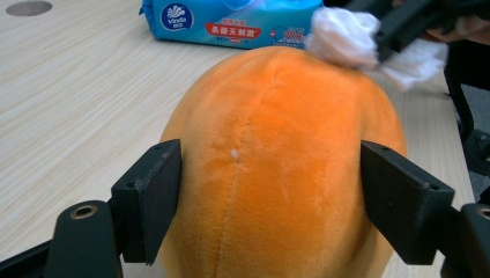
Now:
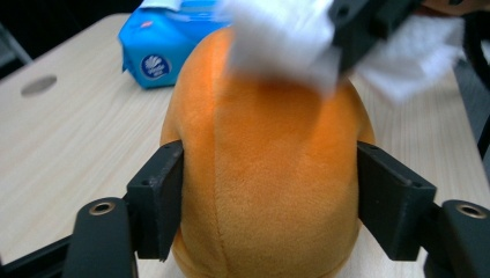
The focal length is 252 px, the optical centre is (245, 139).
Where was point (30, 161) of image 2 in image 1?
[21, 85]
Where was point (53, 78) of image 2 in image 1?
[48, 4]
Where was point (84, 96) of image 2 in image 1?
[87, 32]
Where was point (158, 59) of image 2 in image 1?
[182, 11]
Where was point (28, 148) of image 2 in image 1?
[18, 71]
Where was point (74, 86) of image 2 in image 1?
[74, 18]
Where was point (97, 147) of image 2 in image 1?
[103, 86]
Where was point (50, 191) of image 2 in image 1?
[47, 120]
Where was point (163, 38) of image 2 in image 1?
out of view
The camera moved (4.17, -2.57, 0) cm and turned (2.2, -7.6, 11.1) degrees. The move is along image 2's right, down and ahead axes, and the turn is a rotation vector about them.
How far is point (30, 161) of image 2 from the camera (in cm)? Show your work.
Same point in image 1: (21, 85)
Lens distortion: small
Without the rotation = (21, 85) rotated by (-2.2, 7.6, -11.1) degrees = (71, 136)
Disparity in x = 71 - 30 = 41 px
Pixels from centre = 71 - 245 = -174 px
Depth = (focal length · move right - pixels from centre · move ahead) / disparity = (252 · 4.17 - (-174) · 0) / 41 = (1050.84 - 0) / 41 = 1050.84 / 41 = 25.6 cm
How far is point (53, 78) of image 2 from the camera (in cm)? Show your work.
Same point in image 1: (48, 4)
Lens distortion: small
Without the rotation = (48, 4) rotated by (-2.2, 7.6, -11.1) degrees = (81, 61)
Disparity in x = 81 - 53 = 28 px
Pixels from centre = 81 - 245 = -164 px
Depth = (focal length · move right - pixels from centre · move ahead) / disparity = (252 · 4.17 - (-164) · 0) / 28 = (1050.84 - 0) / 28 = 1050.84 / 28 = 37.5 cm
